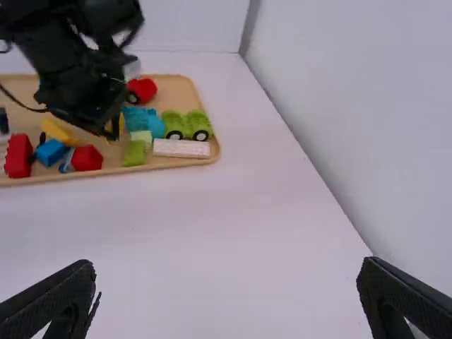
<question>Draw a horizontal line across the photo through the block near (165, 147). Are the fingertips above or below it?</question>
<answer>below</answer>
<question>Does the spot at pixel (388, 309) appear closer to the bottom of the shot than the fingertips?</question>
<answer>yes</answer>
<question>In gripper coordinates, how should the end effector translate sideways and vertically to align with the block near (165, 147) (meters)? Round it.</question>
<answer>0.11 meters left, then 0.09 meters down</answer>
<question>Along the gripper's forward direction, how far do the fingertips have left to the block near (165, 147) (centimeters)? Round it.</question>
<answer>37 centimeters</answer>
